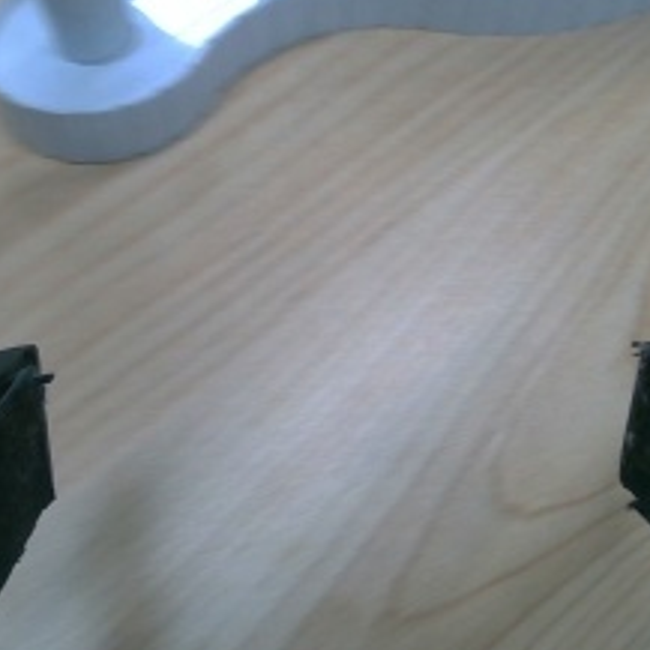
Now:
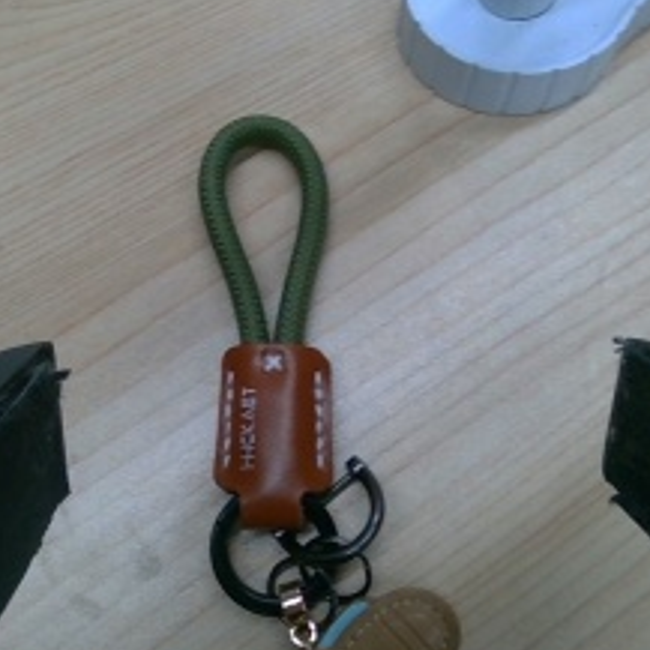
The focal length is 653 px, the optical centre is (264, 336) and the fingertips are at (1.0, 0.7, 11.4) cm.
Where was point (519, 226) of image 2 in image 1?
[104, 277]
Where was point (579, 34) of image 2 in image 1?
[153, 70]
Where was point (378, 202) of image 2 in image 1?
out of view
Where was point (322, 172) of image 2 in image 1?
out of view
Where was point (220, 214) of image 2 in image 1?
out of view
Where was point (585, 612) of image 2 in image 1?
out of view
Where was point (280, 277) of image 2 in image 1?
out of view
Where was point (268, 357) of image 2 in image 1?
out of view
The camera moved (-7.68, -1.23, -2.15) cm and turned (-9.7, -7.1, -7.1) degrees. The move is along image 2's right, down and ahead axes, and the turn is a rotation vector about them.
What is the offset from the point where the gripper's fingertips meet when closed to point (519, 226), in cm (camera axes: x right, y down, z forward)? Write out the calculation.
Match in image 1: (104, 277)
Lens distortion: small
Corrected for the turn = (104, 277) rotated by (9.7, 7.1, 7.1) degrees = (199, 151)
Disparity in x = 199 - 519 = -320 px
Pixels from centre = 199 - 264 = -65 px
Depth = (focal length * move right - pixels from centre * move ahead) / disparity = (653 * (-7.68) - (-65) * (-2.15)) / (-320) = (-5015.04 - 139.75) / (-320) = -5154.79 / (-320) = 16.1 cm
Right of the camera = (x - centre x) * depth / focal length = (519 - 264) * 16.1 / 653 = 6.3 cm
Down from the camera = (y - centre y) * depth / focal length = (226 - 336) * 16.1 / 653 = -2.7 cm
Offset = (right, down, depth) - fingertips = (6.3, -2.7, 16.1) - (1.0, 0.7, 11.4) = (5.3, -3.4, 4.7) cm
Would closing now pinch that exact spot? no
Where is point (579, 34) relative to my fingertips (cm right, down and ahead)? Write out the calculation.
Match in image 1: (153, 70)
Lens distortion: small
Corrected for the turn = (153, 70) rotated by (9.7, 7.1, 7.1) degrees = (272, -74)
Disparity in x = 272 - 579 = -307 px
Pixels from centre = 272 - 264 = 8 px
Depth = (focal length * move right - pixels from centre * move ahead) / disparity = (653 * (-7.68) - 8 * (-2.15)) / (-307) = (-5015.04 - (-17.2)) / (-307) = -4997.84 / (-307) = 16.3 cm
Right of the camera ≈ 8.0 cm
Down from the camera ≈ -7.6 cm
Offset = (right, down, depth) - fingertips = (8.0, -7.6, 16.3) - (1.0, 0.7, 11.4) = (7.0, -8.3, 4.9) cm
Would closing now pinch that exact spot? no
